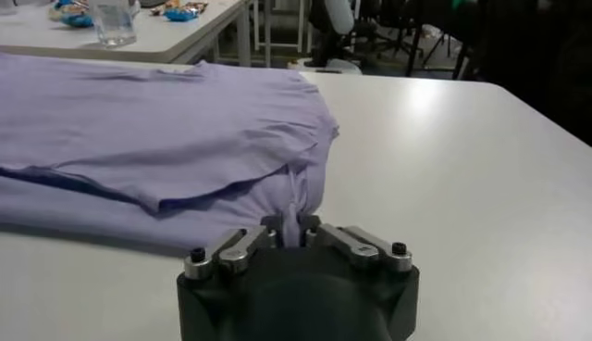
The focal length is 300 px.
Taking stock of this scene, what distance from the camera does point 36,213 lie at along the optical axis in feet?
0.829

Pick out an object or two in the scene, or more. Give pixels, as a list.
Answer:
- cloth (291,222)

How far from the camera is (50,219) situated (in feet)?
0.837

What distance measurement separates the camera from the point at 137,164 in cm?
29.5

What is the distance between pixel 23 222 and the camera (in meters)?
0.254

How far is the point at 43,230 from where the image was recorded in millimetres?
255
